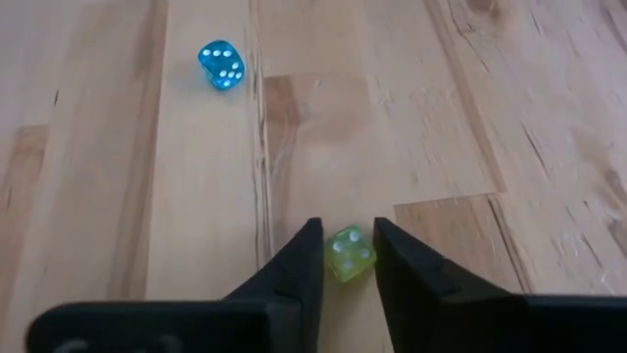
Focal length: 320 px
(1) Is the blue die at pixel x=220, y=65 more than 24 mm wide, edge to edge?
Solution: No.
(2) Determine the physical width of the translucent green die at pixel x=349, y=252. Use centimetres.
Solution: ~1.4 cm.
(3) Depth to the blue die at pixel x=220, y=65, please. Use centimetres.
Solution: ~10.4 cm.
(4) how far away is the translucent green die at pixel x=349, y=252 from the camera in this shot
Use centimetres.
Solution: ~8.7 cm.
